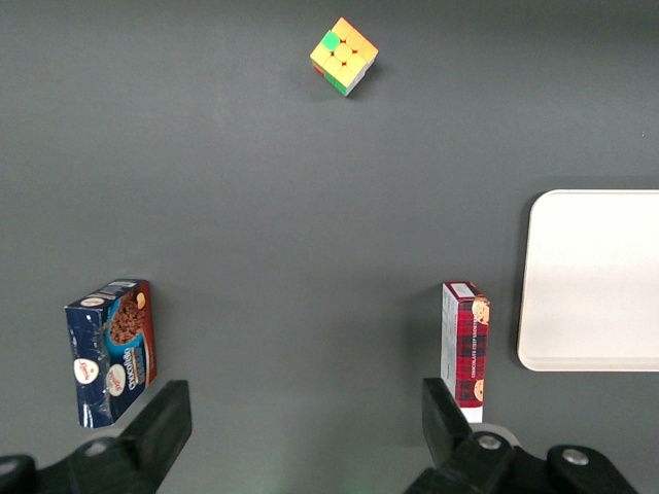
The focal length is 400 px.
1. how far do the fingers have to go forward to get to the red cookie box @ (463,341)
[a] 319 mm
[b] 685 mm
[a] 319 mm
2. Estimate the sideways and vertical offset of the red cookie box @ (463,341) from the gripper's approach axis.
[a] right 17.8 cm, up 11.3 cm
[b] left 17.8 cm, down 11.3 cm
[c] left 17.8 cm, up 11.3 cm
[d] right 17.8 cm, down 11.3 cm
[d] right 17.8 cm, down 11.3 cm
